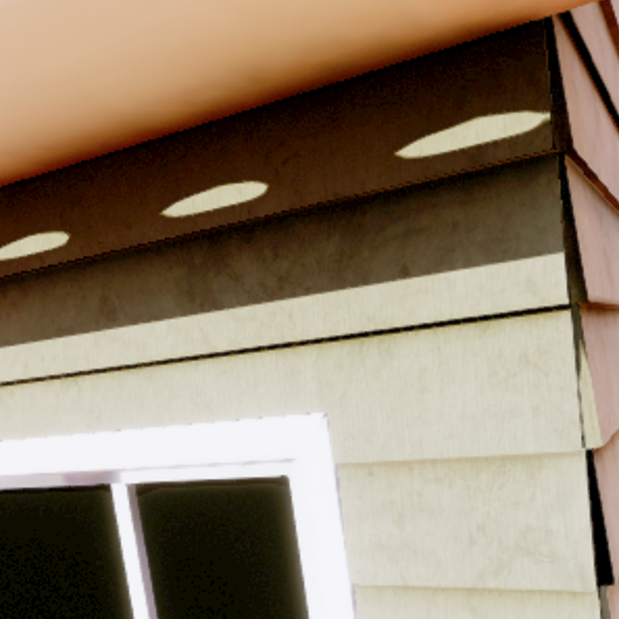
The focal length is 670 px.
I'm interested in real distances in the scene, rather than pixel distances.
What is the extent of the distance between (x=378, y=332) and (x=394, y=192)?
256 mm

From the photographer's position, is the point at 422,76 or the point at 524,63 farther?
the point at 422,76

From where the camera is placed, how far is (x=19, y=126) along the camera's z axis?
1.45 m

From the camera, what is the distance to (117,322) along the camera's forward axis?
163 centimetres

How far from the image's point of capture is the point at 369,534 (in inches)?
50.2

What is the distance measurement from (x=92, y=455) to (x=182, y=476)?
0.24 metres

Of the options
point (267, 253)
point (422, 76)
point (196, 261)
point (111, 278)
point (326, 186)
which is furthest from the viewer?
point (111, 278)

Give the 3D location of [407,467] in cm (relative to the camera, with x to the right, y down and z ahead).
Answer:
(19, 31, 124)

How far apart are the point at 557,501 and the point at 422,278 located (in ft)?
1.54

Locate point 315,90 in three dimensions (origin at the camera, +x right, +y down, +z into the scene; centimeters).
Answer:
(3, -39, 135)

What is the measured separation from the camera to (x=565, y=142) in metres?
1.10

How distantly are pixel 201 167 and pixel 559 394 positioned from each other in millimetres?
863

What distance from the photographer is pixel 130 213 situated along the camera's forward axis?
1597mm

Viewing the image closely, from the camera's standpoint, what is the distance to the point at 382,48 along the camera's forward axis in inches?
47.1

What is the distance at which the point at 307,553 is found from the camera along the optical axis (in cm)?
139

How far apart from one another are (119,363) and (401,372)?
2.29ft

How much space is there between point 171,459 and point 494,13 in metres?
1.10

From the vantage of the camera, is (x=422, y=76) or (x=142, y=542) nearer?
(x=422, y=76)

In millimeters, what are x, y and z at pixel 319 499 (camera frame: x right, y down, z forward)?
(22, 387, 1330)

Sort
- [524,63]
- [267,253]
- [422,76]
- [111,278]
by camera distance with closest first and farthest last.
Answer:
[524,63] → [422,76] → [267,253] → [111,278]

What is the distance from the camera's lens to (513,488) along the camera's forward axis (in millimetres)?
1121

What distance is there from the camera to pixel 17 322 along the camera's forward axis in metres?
1.81

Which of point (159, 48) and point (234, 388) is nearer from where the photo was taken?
point (159, 48)
